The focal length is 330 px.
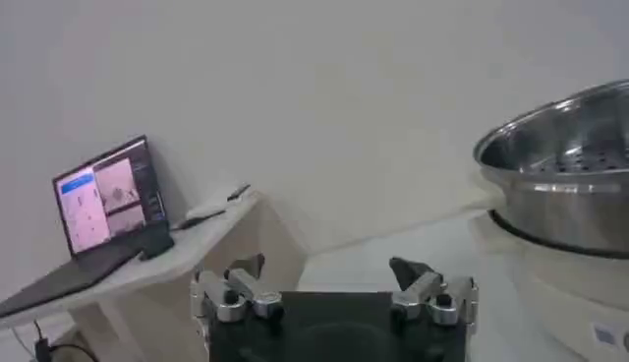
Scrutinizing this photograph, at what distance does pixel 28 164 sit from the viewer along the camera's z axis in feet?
3.188

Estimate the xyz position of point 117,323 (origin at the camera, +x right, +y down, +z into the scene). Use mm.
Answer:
(-483, 351, 797)

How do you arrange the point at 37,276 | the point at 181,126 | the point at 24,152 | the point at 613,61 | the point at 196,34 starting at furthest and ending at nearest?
the point at 37,276 > the point at 24,152 > the point at 181,126 > the point at 196,34 > the point at 613,61

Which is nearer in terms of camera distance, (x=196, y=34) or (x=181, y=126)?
(x=196, y=34)

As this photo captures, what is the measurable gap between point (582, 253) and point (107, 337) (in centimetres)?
102.9

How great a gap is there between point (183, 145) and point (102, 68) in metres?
0.276

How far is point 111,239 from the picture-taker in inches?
33.15

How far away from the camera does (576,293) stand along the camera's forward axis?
11.74 inches

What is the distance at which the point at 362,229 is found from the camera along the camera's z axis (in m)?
0.806

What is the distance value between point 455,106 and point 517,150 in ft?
0.831

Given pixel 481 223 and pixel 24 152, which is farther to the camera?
pixel 24 152

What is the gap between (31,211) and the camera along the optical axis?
1.035 metres

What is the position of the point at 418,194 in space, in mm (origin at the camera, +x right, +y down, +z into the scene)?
(244, 30, 746)

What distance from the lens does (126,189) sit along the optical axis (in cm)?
83.9

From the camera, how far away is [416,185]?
2.430ft

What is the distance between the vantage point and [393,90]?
0.685 metres

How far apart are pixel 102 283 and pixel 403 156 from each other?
0.634 meters

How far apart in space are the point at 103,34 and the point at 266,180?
0.531 meters

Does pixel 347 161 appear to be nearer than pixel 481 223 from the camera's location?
No

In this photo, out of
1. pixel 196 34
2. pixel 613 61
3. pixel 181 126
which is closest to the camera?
pixel 613 61

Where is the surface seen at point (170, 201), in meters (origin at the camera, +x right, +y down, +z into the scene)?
(-0.395, 0.055, 0.901)

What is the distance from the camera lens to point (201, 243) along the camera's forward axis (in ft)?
1.868

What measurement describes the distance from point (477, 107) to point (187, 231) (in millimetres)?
660
